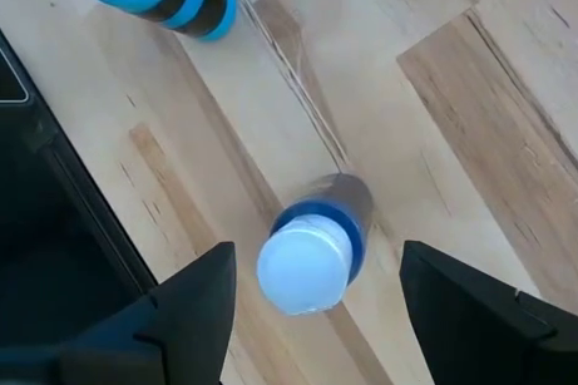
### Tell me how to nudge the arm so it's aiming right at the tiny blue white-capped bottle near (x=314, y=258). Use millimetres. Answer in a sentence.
The in-plane displacement between the gripper axis and the tiny blue white-capped bottle near (x=314, y=258) amounts to 2 mm to the left and 4 mm down.

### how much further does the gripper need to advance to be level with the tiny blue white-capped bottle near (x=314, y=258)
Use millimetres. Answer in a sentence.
Counting only the direction the gripper points, the tiny blue white-capped bottle near (x=314, y=258) is ahead of the jaw tips by 5 mm.

